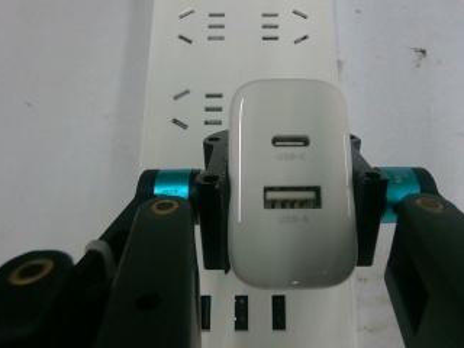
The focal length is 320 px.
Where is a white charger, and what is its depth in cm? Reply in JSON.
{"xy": [290, 212], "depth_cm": 8.5}
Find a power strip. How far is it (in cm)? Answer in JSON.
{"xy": [226, 42], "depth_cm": 14.6}
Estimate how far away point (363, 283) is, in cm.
14.9
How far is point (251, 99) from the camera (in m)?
0.10
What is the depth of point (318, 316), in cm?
11.8
